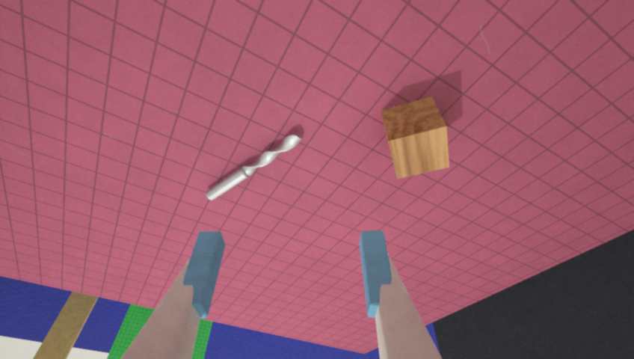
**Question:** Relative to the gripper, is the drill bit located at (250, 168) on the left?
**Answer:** Yes

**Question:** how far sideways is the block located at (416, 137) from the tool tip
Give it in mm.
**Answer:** 73 mm to the right

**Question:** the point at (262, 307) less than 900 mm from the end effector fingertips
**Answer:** Yes

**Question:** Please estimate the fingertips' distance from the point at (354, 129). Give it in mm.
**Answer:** ~139 mm

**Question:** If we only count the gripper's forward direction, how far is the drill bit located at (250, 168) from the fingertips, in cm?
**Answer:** ~12.1 cm

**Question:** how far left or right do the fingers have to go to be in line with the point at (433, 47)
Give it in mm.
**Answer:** 82 mm to the right

